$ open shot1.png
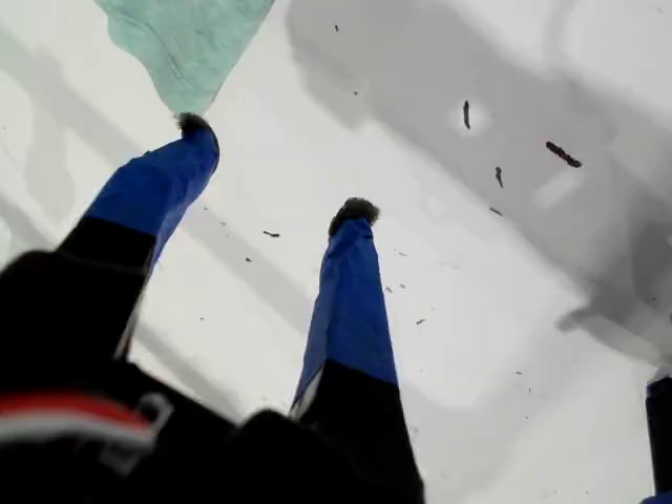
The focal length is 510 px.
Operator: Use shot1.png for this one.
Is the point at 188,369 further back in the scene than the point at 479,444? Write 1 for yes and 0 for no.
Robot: 1
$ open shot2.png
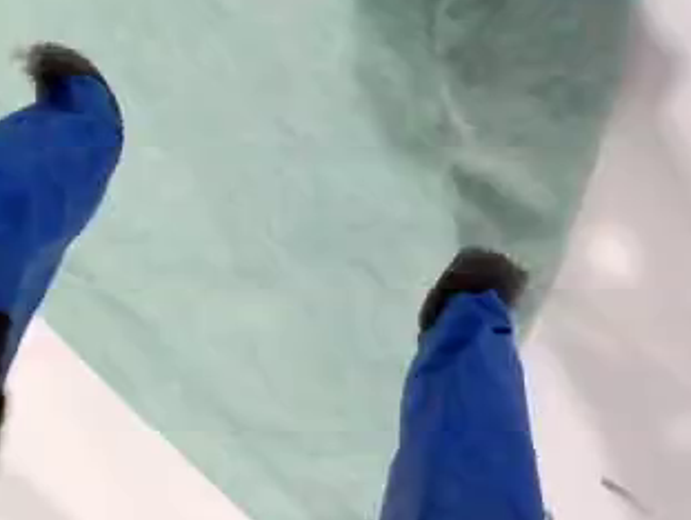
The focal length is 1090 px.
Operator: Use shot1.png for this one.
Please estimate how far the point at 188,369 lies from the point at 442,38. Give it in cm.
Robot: Roughly 30.0 cm.
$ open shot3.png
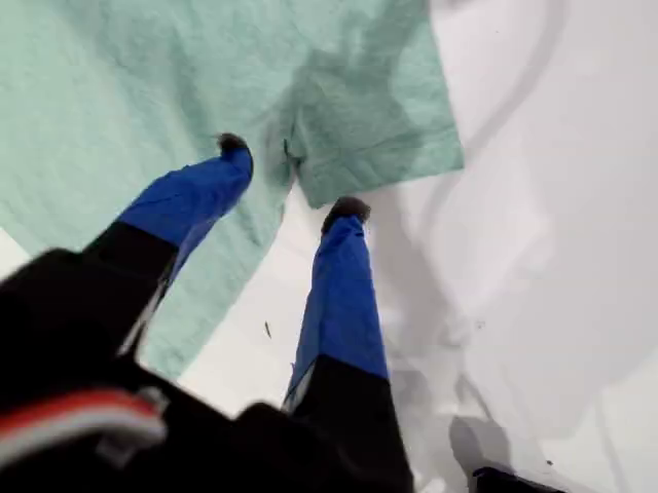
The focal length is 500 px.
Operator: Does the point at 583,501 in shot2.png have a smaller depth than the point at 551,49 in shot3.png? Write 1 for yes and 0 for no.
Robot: 0
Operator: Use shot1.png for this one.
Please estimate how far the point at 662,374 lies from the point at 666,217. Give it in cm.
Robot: Roughly 7.8 cm.
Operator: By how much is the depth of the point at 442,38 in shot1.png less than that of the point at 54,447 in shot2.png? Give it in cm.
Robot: 18.0 cm.
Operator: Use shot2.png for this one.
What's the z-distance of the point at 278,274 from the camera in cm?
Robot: Roughly 28.6 cm.
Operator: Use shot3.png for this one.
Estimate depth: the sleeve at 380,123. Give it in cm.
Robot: Roughly 23.3 cm.
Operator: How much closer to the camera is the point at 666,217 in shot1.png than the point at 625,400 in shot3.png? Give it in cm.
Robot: 7.4 cm.
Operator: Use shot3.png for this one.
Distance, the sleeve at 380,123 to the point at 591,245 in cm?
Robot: Roughly 11.3 cm.
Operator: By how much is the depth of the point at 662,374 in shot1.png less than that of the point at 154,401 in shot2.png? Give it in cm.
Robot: 10.4 cm.
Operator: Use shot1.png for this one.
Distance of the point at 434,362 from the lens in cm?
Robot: Roughly 27.5 cm.
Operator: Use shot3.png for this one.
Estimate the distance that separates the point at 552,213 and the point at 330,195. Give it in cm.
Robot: Roughly 10.5 cm.
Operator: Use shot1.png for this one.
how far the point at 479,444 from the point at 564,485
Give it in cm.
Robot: Roughly 5.0 cm.
